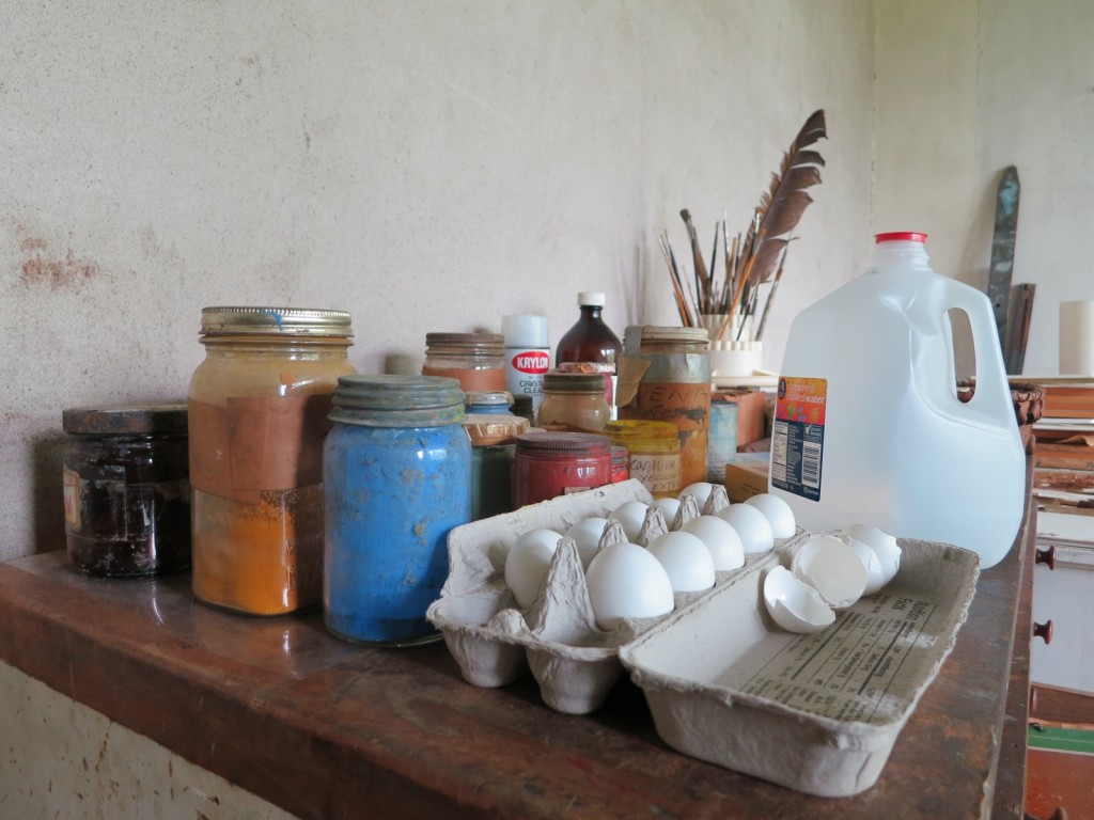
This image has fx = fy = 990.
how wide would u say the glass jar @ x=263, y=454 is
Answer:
~8 cm.
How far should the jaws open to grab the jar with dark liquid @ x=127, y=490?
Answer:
~8 cm.
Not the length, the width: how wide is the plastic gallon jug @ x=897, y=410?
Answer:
~17 cm.
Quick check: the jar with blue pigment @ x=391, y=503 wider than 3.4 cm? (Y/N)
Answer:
Y.
